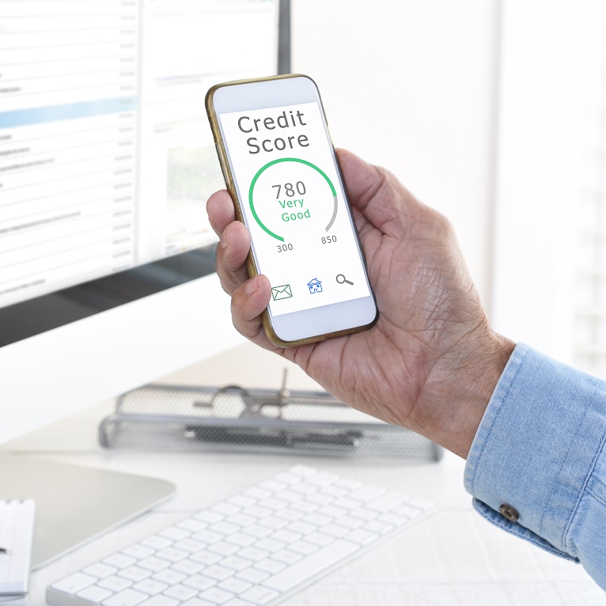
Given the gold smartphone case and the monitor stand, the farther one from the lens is the monitor stand.
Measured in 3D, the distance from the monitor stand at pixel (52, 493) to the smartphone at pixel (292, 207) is 26.9cm.
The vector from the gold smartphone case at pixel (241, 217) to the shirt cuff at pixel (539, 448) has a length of 20.3cm.
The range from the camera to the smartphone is 82.4cm.
